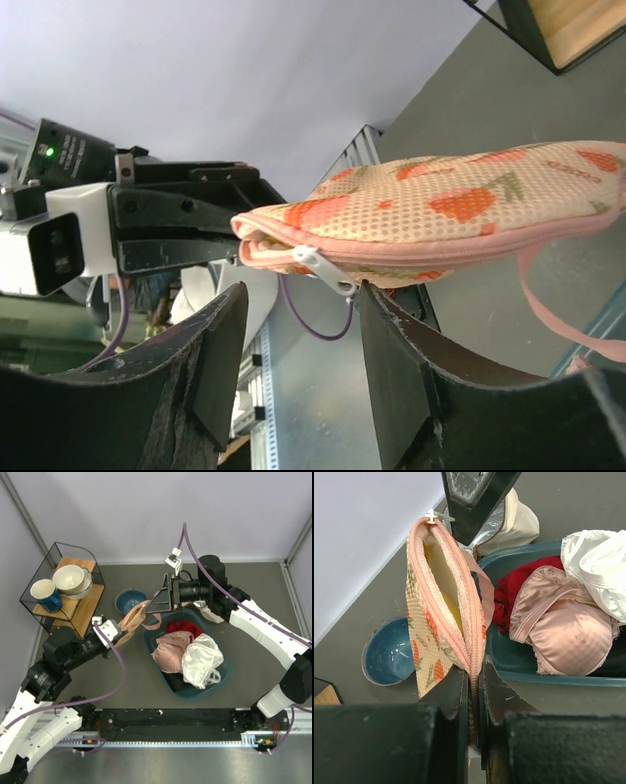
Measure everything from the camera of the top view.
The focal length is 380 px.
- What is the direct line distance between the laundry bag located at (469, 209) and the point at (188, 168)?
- Around 0.194 m.
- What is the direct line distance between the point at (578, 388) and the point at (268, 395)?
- Around 0.879 m.
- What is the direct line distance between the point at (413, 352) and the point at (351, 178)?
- Around 0.186 m.
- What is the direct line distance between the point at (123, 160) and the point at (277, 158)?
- Around 0.580 m.
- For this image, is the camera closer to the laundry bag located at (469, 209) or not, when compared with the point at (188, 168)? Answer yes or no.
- yes
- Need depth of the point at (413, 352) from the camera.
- It's 0.082 m away.
